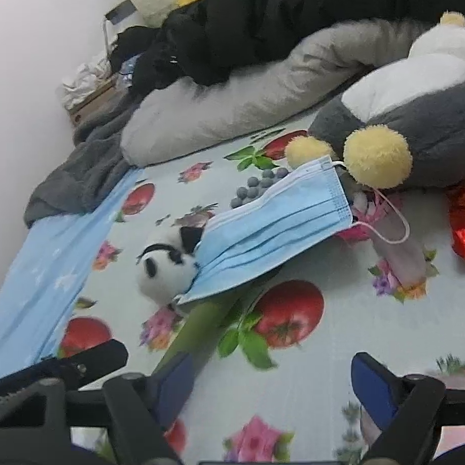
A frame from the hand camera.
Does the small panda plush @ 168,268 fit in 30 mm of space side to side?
Nope.

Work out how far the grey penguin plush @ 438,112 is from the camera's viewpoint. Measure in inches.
9.9 in.

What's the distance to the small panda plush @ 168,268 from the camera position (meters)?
0.358 m.

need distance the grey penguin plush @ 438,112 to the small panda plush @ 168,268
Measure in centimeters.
28.0 cm.

